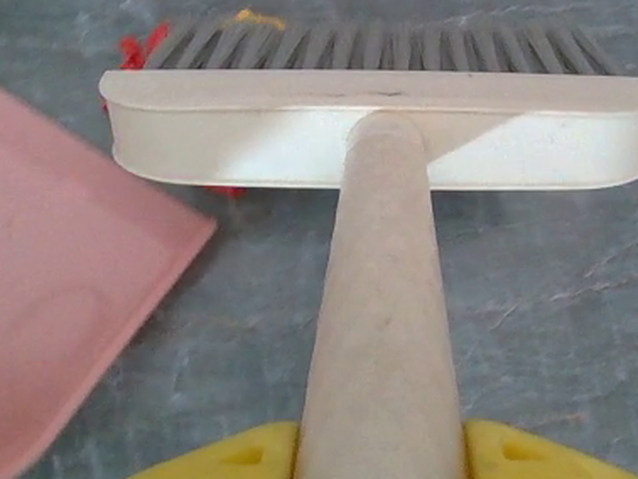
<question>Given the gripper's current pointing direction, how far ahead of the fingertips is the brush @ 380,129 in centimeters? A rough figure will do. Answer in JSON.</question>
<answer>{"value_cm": 8}</answer>
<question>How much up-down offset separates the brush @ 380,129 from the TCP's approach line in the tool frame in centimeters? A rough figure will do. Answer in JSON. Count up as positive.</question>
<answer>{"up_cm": 2}</answer>
